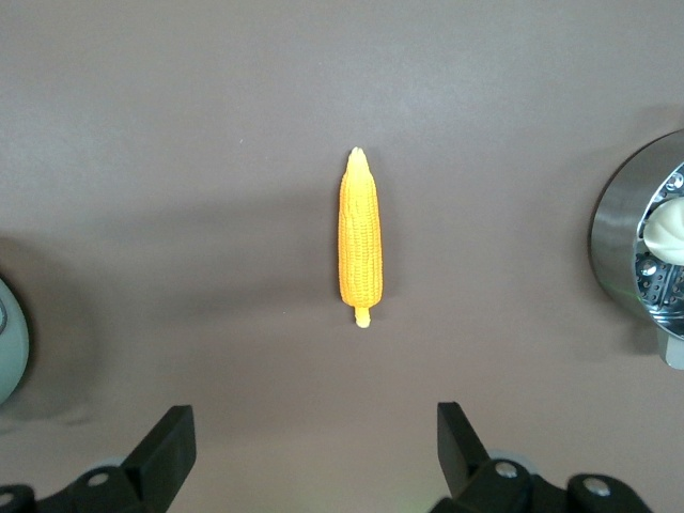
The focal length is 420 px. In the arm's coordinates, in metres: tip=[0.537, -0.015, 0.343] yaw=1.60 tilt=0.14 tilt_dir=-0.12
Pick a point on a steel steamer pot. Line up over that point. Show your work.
Steel steamer pot: at (625, 229)
Spot straight below the gripper: (338, 238)
Error right in the picture ≈ 0.309 m
Error up in the picture ≈ 0.014 m
Picture right, in the arm's axes = (cos(yaw), sin(yaw)) = (cos(1.60), sin(1.60)) = (-0.029, 1.000)
Picture up, in the arm's axes = (-sin(yaw), cos(yaw)) = (-1.000, -0.029)
Move = error right × picture right + error up × picture up = 0.309 × (-0.029, 1.000) + 0.014 × (-1.000, -0.029) = (-0.023, 0.309) m
Goal = tip + move = (0.537, -0.015) + (-0.023, 0.309) = (0.514, 0.294) m
Distance to move = √((-0.023)² + 0.309²) = 0.310 m
Lined up before the move (within 0.02 m)? 0.310 ≥ 0.02, so no
